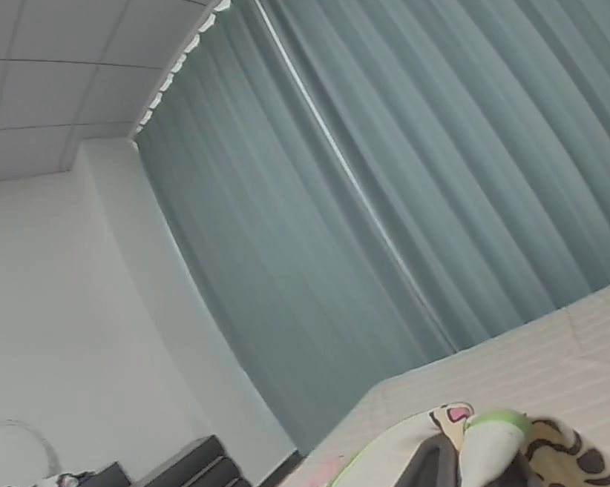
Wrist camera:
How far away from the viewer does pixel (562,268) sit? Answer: ~136.1 cm
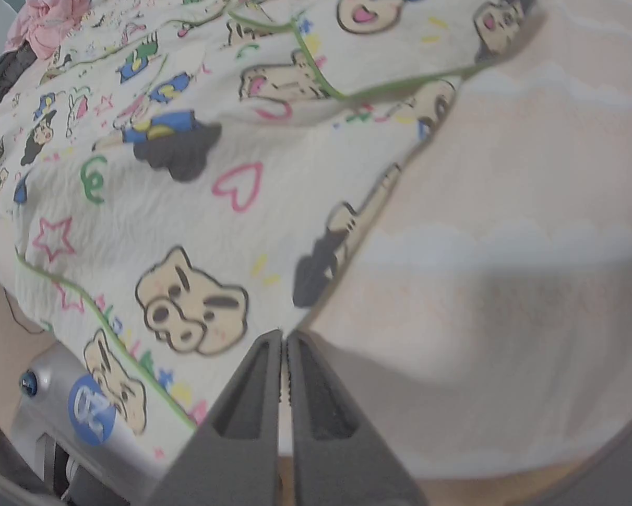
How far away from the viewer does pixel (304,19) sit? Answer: ~9.2 cm
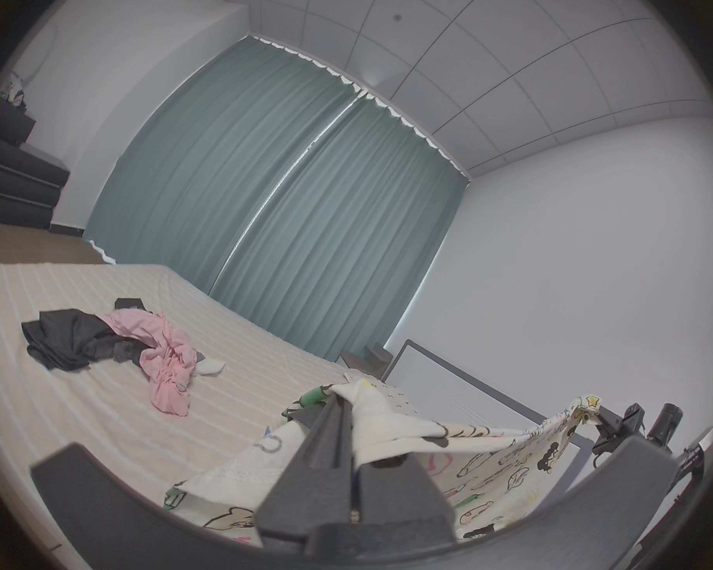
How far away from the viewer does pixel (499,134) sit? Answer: ~137.9 cm
